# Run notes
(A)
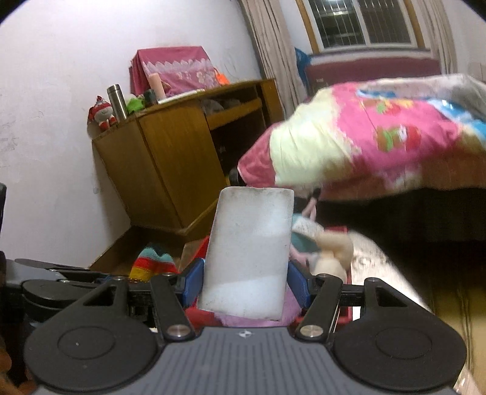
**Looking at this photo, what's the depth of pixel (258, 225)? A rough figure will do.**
About 14 cm.

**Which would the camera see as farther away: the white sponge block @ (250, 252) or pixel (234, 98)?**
Pixel (234, 98).

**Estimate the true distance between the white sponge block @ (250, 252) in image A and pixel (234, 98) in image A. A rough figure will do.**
About 133 cm.

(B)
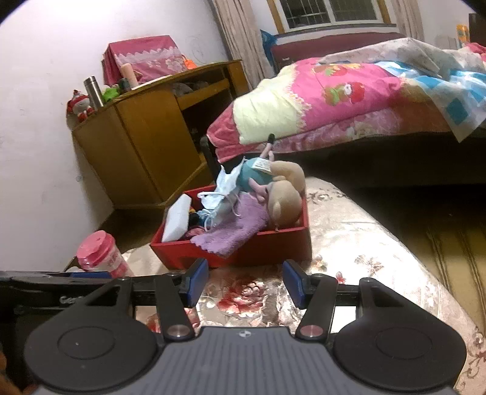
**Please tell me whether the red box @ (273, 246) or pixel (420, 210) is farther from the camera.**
Pixel (420, 210).

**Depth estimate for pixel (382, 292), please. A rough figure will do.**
About 7 cm.

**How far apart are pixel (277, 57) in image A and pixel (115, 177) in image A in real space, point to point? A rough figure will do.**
About 231 cm.

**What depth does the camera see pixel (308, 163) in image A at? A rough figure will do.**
About 46 cm.

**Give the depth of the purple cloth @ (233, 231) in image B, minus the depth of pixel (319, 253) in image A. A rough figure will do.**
6 cm.

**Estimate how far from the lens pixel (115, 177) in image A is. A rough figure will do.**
About 99 cm.

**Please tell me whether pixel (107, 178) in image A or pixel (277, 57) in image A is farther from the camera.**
Pixel (277, 57) in image A.

